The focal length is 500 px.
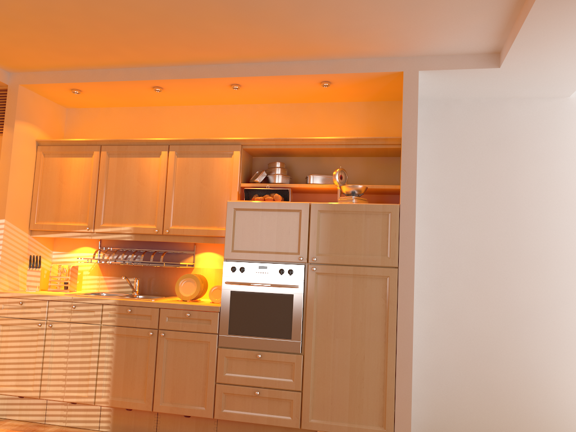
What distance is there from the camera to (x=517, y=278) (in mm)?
3636

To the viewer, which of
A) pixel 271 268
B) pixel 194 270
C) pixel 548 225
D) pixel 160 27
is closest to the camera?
pixel 160 27

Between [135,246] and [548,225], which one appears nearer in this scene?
[548,225]

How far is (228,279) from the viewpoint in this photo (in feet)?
11.4

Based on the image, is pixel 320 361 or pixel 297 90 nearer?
pixel 320 361

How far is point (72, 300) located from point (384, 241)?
7.59 ft

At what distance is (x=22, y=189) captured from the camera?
13.3 feet

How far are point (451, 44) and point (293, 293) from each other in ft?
6.25

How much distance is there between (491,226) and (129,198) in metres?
2.81

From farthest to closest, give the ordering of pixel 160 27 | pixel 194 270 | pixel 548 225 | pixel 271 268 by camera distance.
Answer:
pixel 194 270 > pixel 548 225 > pixel 271 268 > pixel 160 27

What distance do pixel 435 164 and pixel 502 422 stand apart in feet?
6.34

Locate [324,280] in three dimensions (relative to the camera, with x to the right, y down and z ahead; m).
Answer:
(0.24, 0.43, 3.33)

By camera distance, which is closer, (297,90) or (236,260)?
(236,260)

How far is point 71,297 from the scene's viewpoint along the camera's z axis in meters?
3.69

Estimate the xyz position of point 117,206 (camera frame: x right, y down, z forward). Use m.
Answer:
(-1.37, -0.07, 4.00)

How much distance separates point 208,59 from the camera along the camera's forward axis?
3.58m

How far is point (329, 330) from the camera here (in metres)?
3.29

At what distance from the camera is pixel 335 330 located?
3.28 meters

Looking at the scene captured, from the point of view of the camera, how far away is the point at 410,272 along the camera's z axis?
321 cm

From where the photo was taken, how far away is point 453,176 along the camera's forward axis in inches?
150

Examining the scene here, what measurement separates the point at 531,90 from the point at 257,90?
2009 millimetres

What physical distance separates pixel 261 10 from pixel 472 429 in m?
3.18

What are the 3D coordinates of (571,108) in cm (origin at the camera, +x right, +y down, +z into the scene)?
(209, -80, 369)
